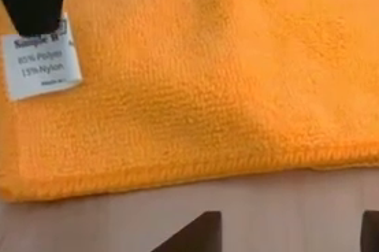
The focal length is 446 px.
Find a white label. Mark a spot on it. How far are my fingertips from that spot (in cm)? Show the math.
Where the fingertips would meet: pixel (300, 227), depth ~ 10.9 cm
White label: pixel (43, 57), depth ~ 14.2 cm
Ahead = object depth - fingertip depth = 14.2 - 10.9 = 3.3 cm
Right of the fingertips ~ -7.9 cm
Down from the fingertips ~ -4.9 cm
Distance = sqrt(ahead**2 + right**2 + down**2) = sqrt(3.3**2 + (-7.9)**2 + (-4.9)**2) = 9.9 cm
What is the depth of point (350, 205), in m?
0.146
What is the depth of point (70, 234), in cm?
12.8
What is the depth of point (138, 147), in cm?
13.9
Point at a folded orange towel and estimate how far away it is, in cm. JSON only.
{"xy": [260, 40], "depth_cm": 15.9}
